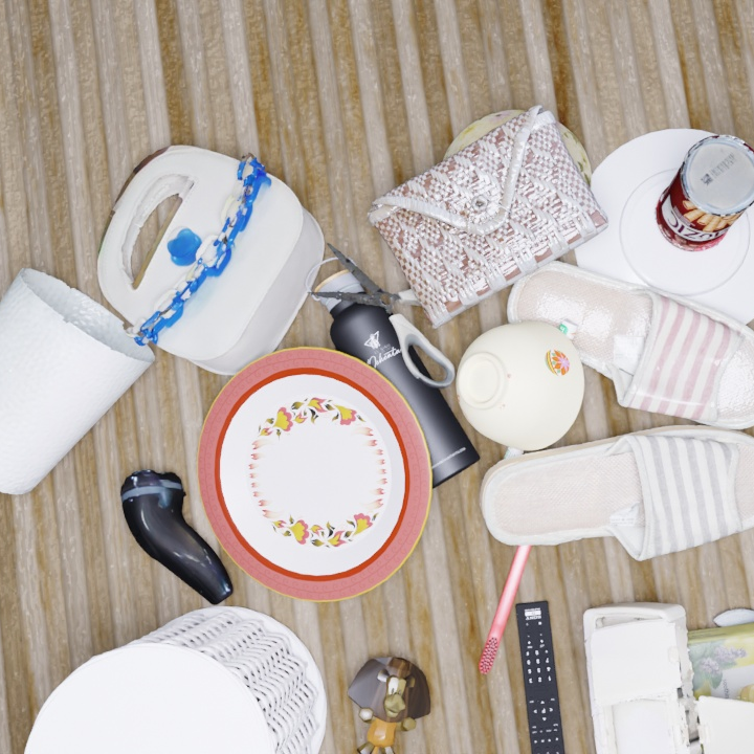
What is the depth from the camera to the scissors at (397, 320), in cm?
86.4
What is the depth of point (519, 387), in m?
0.80
